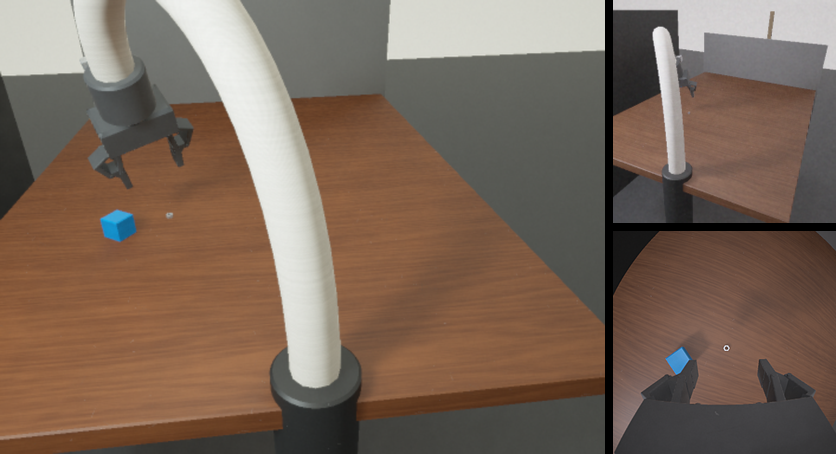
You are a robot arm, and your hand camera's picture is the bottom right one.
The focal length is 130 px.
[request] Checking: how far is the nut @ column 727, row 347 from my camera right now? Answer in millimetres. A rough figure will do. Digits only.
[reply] 240
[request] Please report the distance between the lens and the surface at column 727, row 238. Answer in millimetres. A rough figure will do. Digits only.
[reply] 253
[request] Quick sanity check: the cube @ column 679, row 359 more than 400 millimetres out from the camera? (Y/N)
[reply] N.
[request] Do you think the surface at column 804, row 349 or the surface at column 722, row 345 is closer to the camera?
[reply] surface at column 722, row 345
